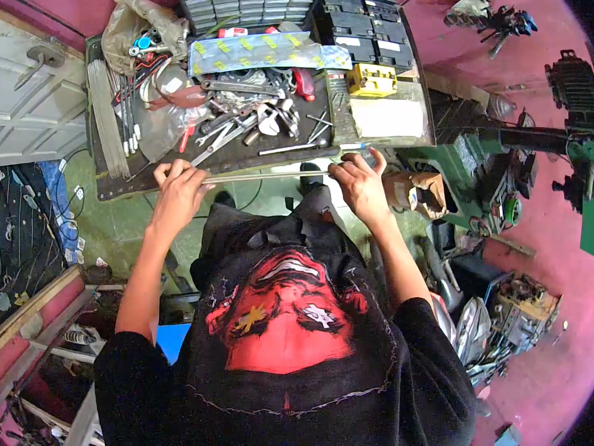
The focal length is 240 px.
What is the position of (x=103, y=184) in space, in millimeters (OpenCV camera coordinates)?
(-493, -100, 471)

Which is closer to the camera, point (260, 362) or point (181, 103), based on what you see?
point (260, 362)

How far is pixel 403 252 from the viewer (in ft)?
1.372

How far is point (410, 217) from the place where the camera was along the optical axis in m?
1.558

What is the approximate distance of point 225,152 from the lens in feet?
1.753

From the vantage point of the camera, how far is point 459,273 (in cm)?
163.2

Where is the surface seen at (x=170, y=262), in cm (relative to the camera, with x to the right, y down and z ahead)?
(-74.8, 23.9, 129.5)

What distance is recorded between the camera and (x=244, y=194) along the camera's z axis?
4.295ft

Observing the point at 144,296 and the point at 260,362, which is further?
the point at 144,296

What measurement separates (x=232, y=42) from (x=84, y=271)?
163.0cm

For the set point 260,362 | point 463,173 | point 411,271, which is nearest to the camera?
point 260,362

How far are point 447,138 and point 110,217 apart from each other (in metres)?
1.916

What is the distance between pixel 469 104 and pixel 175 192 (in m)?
1.416

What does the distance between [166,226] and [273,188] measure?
982 millimetres

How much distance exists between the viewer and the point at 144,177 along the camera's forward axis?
1.650 feet

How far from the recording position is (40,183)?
0.883m

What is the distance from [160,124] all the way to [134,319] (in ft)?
1.360

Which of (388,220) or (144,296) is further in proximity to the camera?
(388,220)

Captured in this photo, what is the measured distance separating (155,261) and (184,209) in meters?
0.105

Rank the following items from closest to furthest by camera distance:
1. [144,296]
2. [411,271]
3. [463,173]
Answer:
[144,296], [411,271], [463,173]

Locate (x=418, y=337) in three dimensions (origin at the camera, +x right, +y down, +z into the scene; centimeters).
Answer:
(20.0, 17.9, 32.1)

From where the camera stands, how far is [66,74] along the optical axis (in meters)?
0.362

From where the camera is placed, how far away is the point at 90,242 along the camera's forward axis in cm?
114.5
